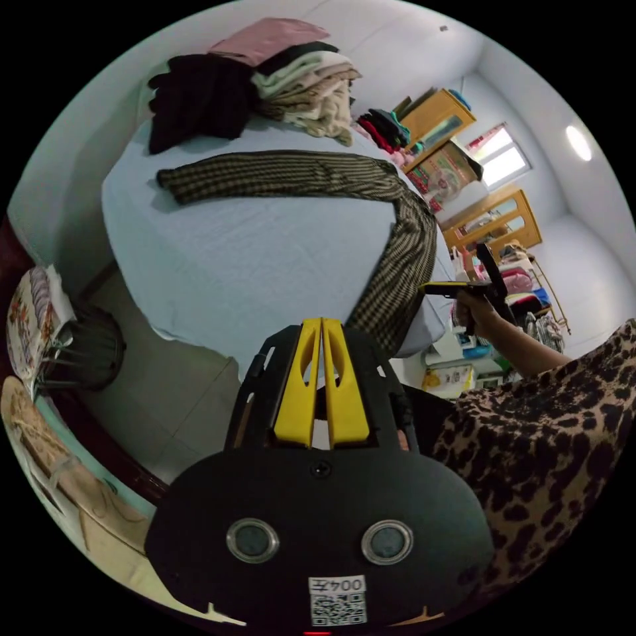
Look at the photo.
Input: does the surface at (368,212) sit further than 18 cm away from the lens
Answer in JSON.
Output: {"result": true}
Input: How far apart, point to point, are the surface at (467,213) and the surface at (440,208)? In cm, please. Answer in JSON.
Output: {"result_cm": 68.8}
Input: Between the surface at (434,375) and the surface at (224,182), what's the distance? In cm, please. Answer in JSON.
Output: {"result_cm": 201.2}
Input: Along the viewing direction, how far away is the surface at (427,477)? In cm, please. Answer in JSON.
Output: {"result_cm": 4.0}
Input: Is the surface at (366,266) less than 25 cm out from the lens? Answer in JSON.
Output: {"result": false}
